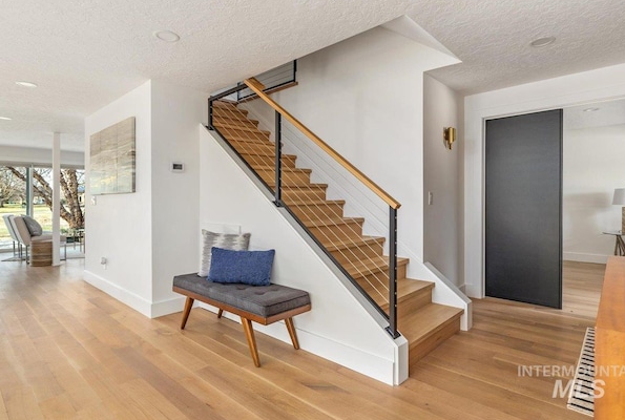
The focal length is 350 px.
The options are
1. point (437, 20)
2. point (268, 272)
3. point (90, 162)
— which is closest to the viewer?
point (437, 20)

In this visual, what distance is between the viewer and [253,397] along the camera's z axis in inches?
84.7

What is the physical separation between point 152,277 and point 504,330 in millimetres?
3422

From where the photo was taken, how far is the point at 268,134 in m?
4.88

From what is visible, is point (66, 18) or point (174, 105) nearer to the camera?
point (66, 18)

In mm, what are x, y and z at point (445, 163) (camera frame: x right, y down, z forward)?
(1446, -508, 3805)

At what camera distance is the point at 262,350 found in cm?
282

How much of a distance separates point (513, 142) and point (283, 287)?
3.11 m

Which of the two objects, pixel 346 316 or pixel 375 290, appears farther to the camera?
pixel 375 290

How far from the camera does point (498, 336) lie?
3.06 m

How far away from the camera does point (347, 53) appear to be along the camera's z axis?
3931 millimetres

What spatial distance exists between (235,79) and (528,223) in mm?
3547

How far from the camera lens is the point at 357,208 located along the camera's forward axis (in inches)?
157

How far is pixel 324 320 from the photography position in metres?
2.71

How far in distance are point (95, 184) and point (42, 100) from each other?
1152mm

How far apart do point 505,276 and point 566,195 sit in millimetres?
3810

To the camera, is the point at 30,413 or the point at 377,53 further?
the point at 377,53

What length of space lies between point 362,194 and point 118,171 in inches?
112

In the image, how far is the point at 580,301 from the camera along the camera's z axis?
407cm

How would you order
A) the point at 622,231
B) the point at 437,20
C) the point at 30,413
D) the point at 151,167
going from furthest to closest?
the point at 622,231
the point at 151,167
the point at 437,20
the point at 30,413

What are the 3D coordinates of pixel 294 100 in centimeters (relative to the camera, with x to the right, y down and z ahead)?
(-24, -145, 461)

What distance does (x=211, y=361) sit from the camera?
261cm

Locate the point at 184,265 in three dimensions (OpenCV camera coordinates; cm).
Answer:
(-142, 61, 389)
